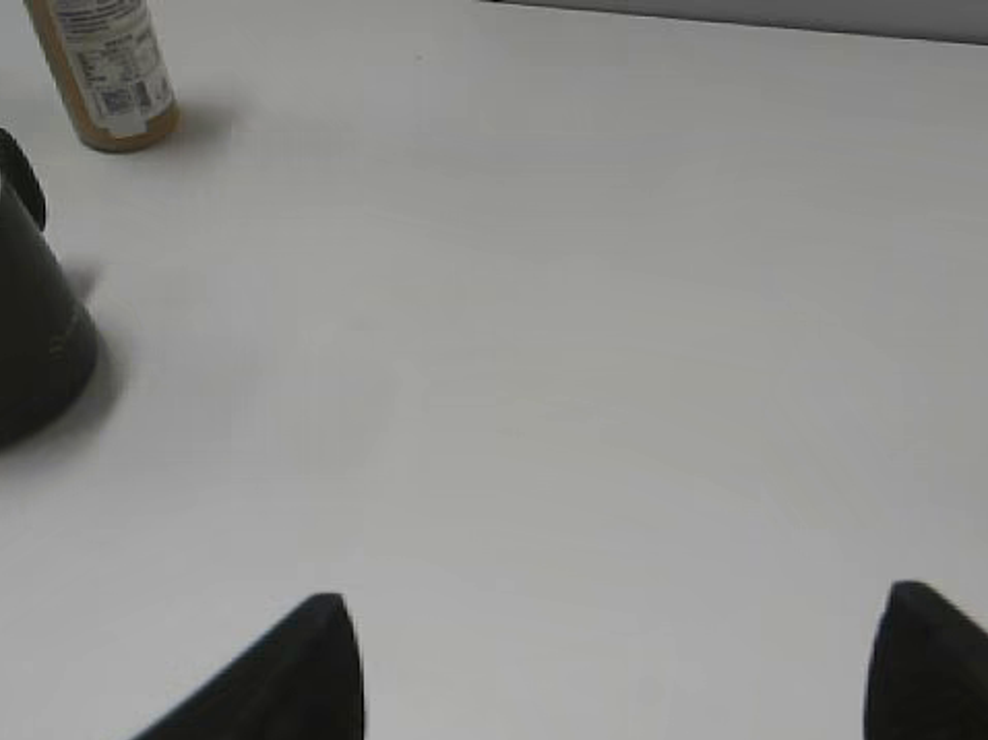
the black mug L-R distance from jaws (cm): left: 21
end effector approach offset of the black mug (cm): 26
